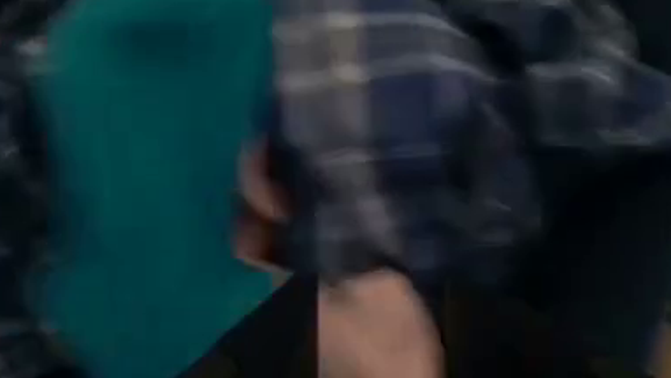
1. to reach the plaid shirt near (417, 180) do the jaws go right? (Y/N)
Y
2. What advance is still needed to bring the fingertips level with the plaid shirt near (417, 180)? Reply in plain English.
Close to 6.7 cm.
